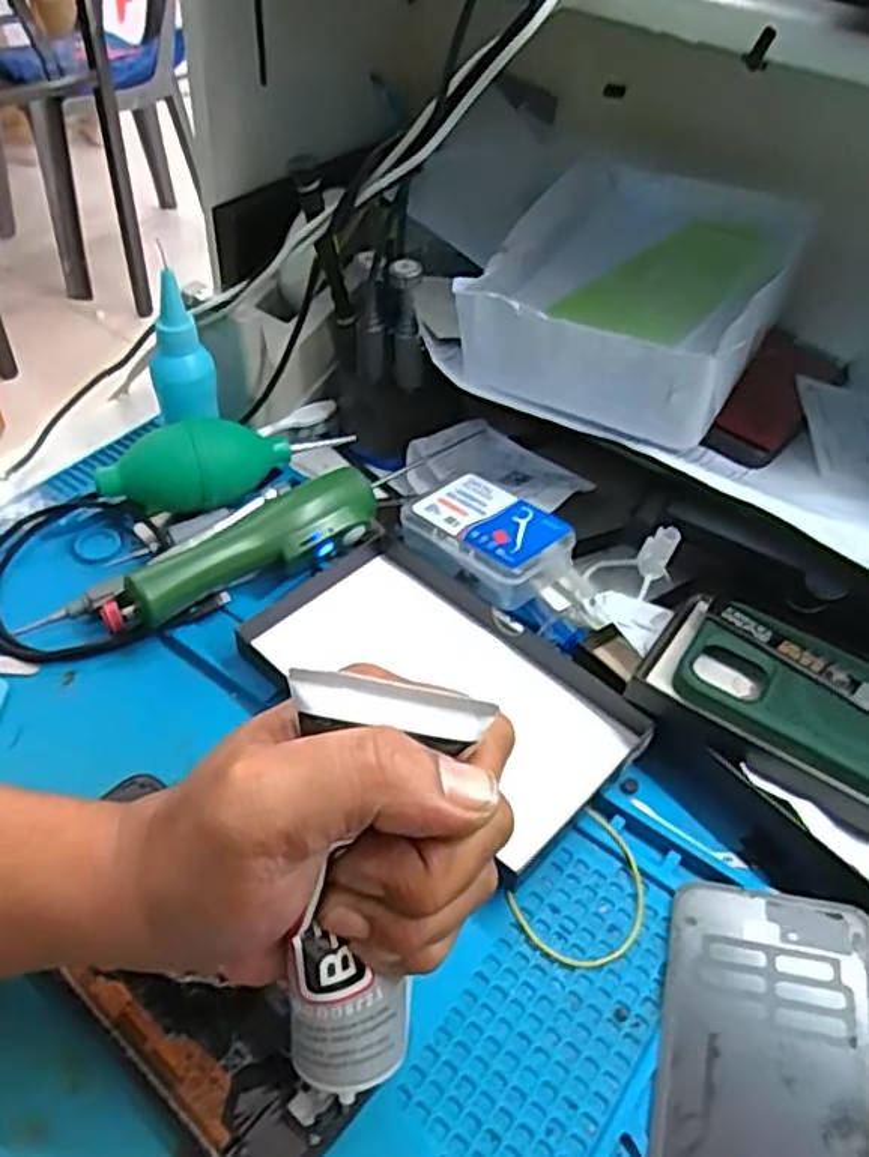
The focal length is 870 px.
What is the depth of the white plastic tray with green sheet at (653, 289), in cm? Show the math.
Opposite edges: (457, 287), (737, 381)
Real size ≈ 16.3 cm
Size in pixels = sqrt((737 - 457)^2 + (381 - 287)^2) = 295 px
Depth = focal length * real size / size in pixels = 870 * 16.3 / 295 = 48.1 cm
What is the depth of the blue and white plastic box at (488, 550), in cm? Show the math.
Opposite edges: (428, 493), (553, 581)
Real size ≈ 8.1 cm
Size in pixels = sqrt((553 - 428)^2 + (581 - 493)^2) = 153 px
Depth = focal length * real size / size in pixels = 870 * 8.1 / 153 = 46.1 cm
